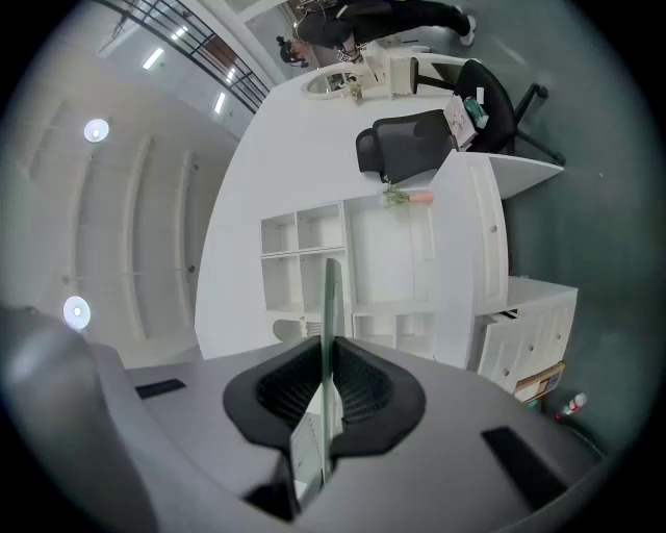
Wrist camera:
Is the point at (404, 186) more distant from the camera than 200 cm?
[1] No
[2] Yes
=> [1] No
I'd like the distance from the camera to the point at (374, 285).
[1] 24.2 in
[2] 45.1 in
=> [2] 45.1 in
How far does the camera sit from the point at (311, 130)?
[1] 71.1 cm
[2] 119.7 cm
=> [2] 119.7 cm
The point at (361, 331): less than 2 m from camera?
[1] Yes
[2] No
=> [1] Yes
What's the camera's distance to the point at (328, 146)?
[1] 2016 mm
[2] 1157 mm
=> [2] 1157 mm
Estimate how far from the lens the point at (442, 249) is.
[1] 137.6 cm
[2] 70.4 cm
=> [2] 70.4 cm
